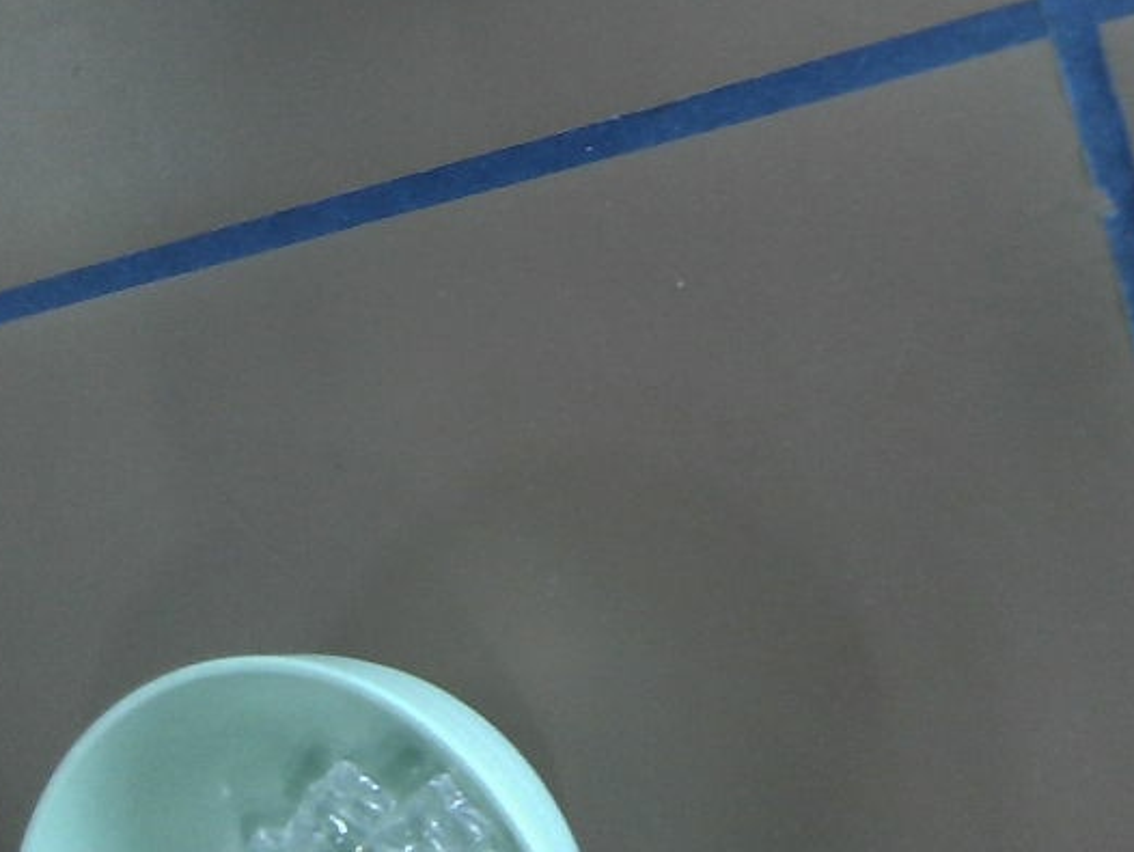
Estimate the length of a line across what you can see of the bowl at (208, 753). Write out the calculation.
Physical size: about 9.8 cm
Edges: (67, 753), (518, 753)
Apparent size = 518 - 67 = 451 px
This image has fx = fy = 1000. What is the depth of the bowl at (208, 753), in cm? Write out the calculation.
Distance from the camera = focal length * physical size / apparent size = 1000 * 9.8 / 451 = 21.7 cm
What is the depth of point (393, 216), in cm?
27.0
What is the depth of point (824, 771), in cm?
22.7
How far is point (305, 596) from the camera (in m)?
0.27
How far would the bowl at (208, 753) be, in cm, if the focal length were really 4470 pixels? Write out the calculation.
Distance from the camera = focal length * physical size / apparent size = 4470 * 9.8 / 451 = 97.1 cm
